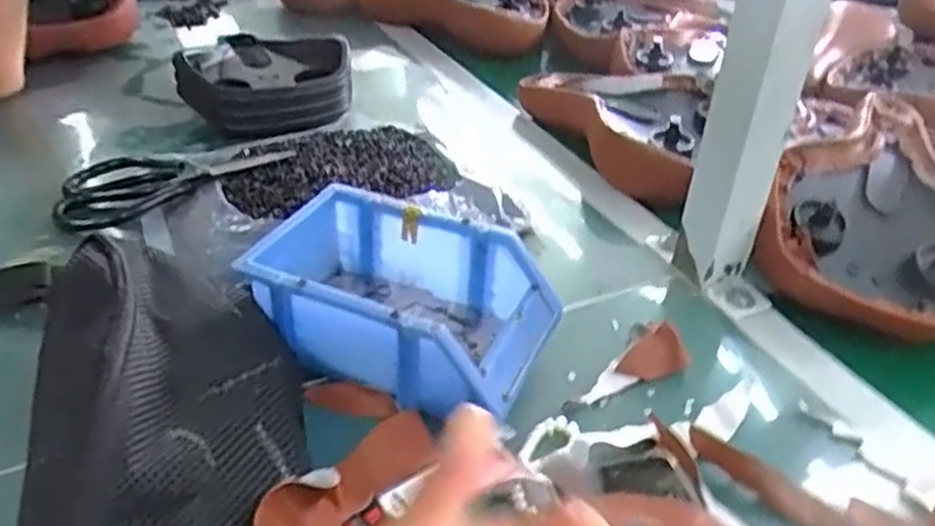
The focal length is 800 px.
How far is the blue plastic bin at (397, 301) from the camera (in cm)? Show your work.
Endpoints: (249, 249), (543, 347)
Actual size ~ 19.9 cm
Size in pixels = sqrt((543 - 249)**2 + (347 - 249)**2) = 310 px
Distance from the camera = focal length * actual size / size in pixels = 800 * 19.9 / 310 = 51.4 cm
